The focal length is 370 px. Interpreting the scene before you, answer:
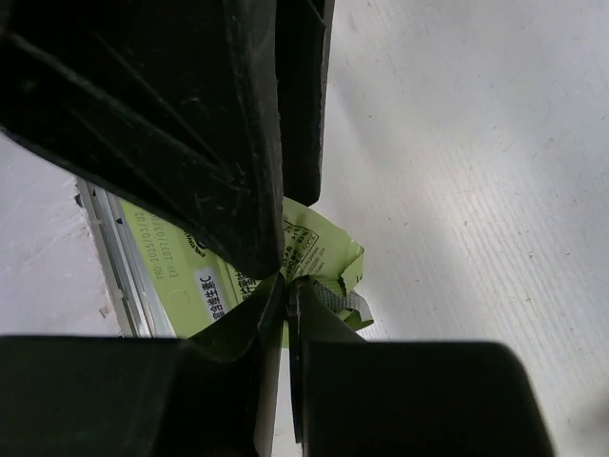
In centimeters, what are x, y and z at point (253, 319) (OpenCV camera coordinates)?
(-1.2, 2.1, 9.1)

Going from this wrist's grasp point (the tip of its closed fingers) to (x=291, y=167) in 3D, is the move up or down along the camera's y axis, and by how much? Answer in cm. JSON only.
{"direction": "up", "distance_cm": 4.1}

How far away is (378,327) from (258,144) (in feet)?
0.583

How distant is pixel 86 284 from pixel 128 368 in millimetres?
322

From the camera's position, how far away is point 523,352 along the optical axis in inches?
8.00

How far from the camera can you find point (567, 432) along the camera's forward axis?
0.196m

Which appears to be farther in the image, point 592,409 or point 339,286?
point 592,409

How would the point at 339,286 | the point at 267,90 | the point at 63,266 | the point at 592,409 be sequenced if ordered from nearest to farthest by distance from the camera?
the point at 267,90 → the point at 339,286 → the point at 592,409 → the point at 63,266

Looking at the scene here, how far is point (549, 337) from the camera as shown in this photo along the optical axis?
7.85 inches

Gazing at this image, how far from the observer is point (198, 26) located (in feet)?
0.219

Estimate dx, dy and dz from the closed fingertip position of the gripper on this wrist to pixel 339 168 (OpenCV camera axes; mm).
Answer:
(28, -58, 90)

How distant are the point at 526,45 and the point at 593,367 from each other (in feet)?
0.580

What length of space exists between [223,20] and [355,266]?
9.3 centimetres

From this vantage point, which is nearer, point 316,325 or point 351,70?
point 316,325

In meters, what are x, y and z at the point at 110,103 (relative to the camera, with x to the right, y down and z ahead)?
(-0.041, -0.028, 0.078)

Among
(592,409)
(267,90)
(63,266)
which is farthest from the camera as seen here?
(63,266)

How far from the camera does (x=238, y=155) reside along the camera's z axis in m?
0.082

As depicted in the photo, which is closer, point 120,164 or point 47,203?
point 120,164

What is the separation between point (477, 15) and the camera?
21.3 cm

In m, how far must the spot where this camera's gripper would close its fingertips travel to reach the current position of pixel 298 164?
0.045

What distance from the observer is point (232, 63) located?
68mm

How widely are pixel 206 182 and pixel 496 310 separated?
0.609 ft

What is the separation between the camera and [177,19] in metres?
0.067

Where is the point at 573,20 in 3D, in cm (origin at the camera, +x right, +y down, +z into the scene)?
(14.4, -11.4, 19.8)

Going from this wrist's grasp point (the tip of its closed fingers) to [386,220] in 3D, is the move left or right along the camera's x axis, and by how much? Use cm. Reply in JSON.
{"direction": "right", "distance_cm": 5.7}

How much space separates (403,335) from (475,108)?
140 millimetres

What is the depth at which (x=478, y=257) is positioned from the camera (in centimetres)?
21.2
